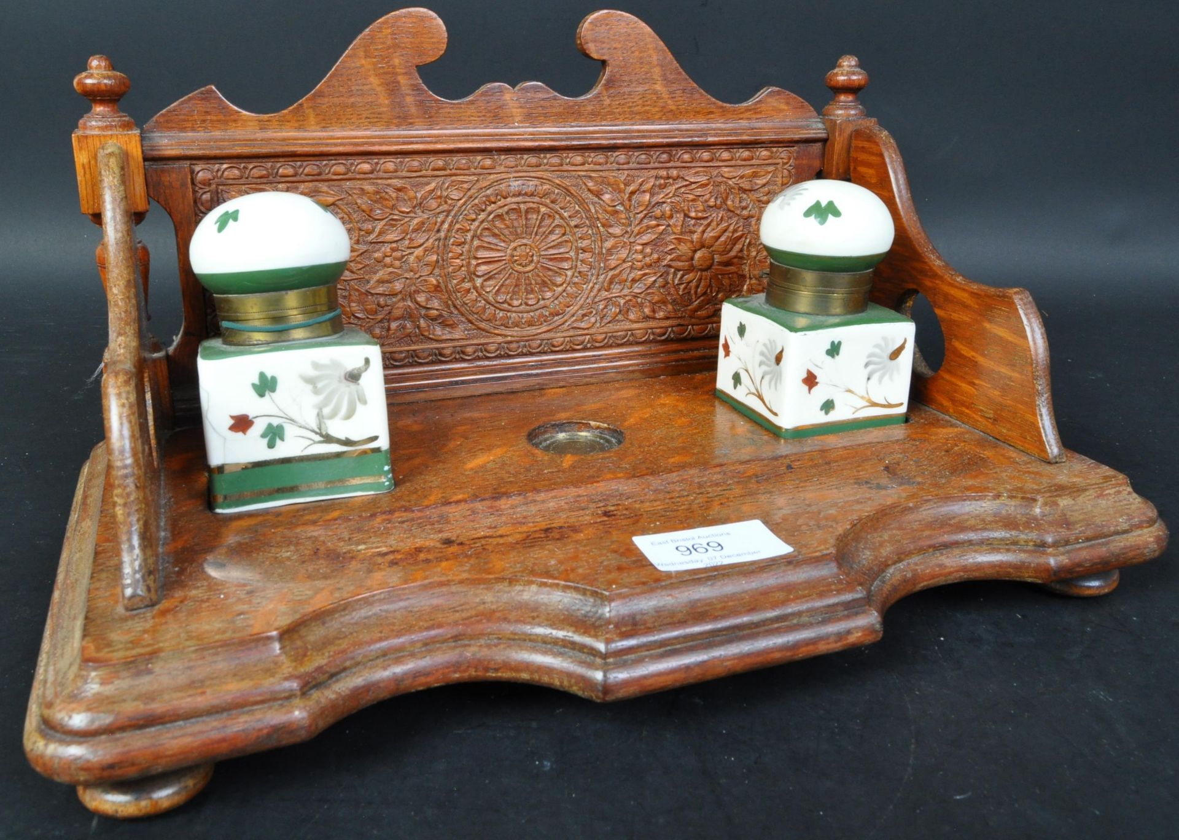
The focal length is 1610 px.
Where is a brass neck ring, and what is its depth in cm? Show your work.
Location: (280, 315)
Edge pixels: (220, 320), (341, 312)
Size in the image = sqrt((341 - 220)**2 + (320 - 312)**2) = 121 px
Physical size ~ 3.8 cm
Distance from the camera = focal length * physical size / size in the image = 1610 * 3.8 / 121 = 50.6 cm
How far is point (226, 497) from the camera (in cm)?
50.8
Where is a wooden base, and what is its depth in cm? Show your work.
Location: (530, 572)
Edge pixels: (43, 655), (1116, 473)
Size in the image = sqrt((1116 - 43)**2 + (655 - 473)**2) = 1088 px
Physical size ~ 32.5 cm
Distance from the camera = focal length * physical size / size in the image = 1610 * 32.5 / 1088 = 48.1 cm
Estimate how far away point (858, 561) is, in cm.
50.0
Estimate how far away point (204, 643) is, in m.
0.436
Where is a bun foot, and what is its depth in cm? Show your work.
Location: (145, 793)
Edge pixels: (83, 804), (211, 777)
Size in the image = sqrt((211 - 83)**2 + (804 - 777)**2) = 131 px
Physical size ~ 3.6 cm
Distance from the camera = focal length * physical size / size in the image = 1610 * 3.6 / 131 = 44.2 cm
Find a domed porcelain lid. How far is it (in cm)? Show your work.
Location: (268, 244)
Edge pixels: (189, 250), (348, 239)
Size in the image = sqrt((348 - 189)**2 + (250 - 239)**2) = 159 px
Physical size ~ 4.9 cm
Distance from the camera = focal length * physical size / size in the image = 1610 * 4.9 / 159 = 49.6 cm
